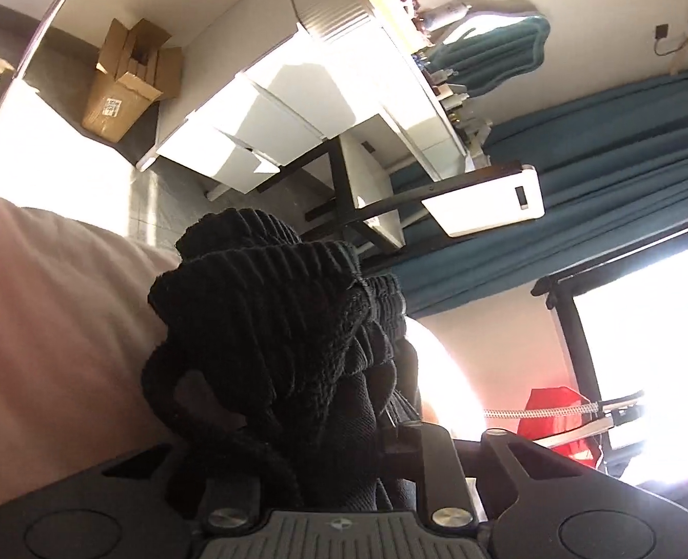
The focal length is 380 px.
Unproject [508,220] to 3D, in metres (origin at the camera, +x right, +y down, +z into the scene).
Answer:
(0.570, -0.214, 1.244)

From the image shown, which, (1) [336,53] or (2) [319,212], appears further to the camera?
(2) [319,212]

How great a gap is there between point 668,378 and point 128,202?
7.411 feet

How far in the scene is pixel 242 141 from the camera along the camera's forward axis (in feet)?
3.275

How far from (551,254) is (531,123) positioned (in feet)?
2.259

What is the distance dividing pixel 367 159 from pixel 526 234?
75.9cm

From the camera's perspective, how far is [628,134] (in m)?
1.381

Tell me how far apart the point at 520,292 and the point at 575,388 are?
0.505 m

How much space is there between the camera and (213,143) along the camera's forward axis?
0.972m

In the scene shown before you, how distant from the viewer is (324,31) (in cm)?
72.7

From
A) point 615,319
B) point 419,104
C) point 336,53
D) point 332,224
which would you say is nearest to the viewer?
point 336,53

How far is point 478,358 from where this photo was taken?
1.612 metres

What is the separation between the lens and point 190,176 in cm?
120.1

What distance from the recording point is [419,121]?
1069mm

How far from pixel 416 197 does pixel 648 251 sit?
1292mm

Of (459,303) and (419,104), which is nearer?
(419,104)

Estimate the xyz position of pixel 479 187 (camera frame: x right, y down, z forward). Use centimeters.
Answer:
(39.4, -27.4, 105.0)

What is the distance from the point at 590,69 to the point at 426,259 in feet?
4.207

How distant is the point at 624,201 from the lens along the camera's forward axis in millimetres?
1359

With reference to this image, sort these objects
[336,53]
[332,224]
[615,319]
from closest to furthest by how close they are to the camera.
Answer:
[336,53] < [332,224] < [615,319]

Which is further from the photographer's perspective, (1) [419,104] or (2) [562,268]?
(2) [562,268]

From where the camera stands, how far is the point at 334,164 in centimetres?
131.4

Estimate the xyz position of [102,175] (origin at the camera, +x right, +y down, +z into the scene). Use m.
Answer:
(-0.662, -0.303, 0.883)
